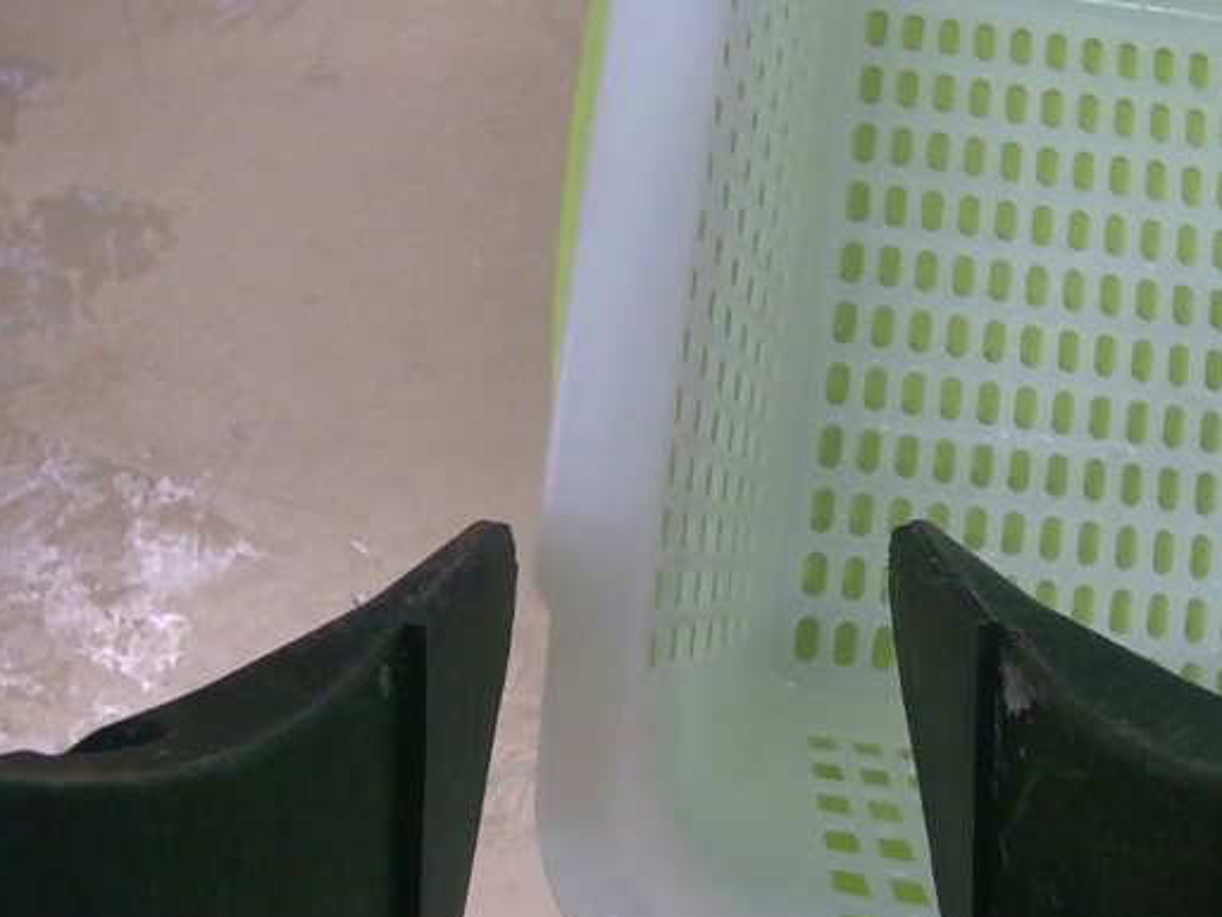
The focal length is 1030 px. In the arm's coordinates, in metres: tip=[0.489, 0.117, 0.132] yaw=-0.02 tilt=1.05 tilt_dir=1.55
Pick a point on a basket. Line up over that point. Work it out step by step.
Basket: pixel (1137, 194)
Going straight down, the gripper lands at: (702, 552)
Error right in the picture ≈ 0.113 m
Error up in the picture ≈ 0.094 m
Picture right, in the arm's axes = (cos(yaw), sin(yaw)) = (cos(-0.02), sin(-0.02)) = (1.000, -0.020)
Picture up, in the arm's axes = (-sin(yaw), cos(yaw)) = (0.020, 1.000)
Move = error right · picture right + error up · picture up = 0.113 · (1.000, -0.020) + 0.094 · (0.020, 1.000) = (0.115, 0.092) m
New position = tip + move = (0.489, 0.117) + (0.115, 0.092) = (0.604, 0.209) m
Distance to move = √(0.115² + 0.092²) = 0.147 m
Lined up already (within 0.02 m)? 0.147 ≥ 0.02, so no
